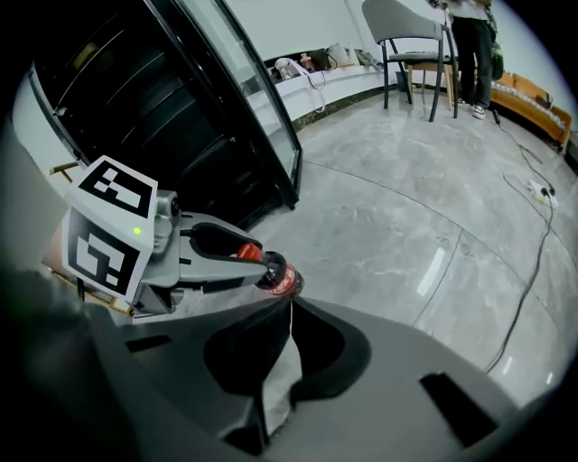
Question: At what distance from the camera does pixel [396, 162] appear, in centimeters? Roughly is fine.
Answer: Around 41 centimeters

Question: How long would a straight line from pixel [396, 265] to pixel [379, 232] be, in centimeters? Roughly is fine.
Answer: Around 9 centimeters

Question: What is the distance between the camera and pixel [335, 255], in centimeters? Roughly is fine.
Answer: Around 32 centimeters

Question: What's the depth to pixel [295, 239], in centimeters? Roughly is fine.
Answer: Around 39 centimeters

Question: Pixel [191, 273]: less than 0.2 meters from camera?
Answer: Yes

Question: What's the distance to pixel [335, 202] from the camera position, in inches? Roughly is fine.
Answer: Around 16 inches

